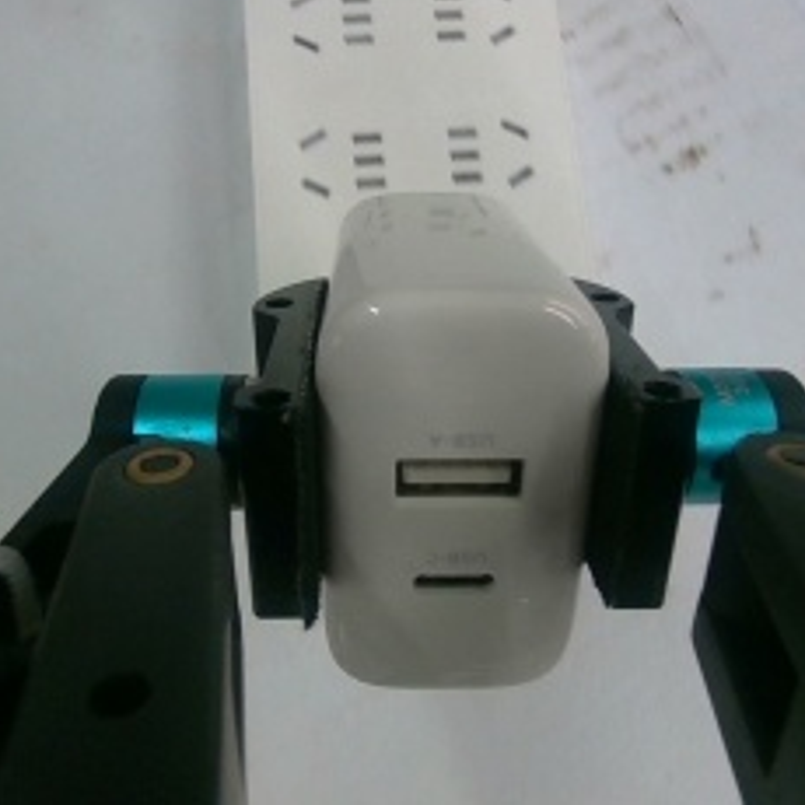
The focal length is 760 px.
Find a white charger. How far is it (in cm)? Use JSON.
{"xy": [456, 439], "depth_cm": 9.0}
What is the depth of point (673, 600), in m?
0.210
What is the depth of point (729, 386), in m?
0.090
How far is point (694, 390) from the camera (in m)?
0.084
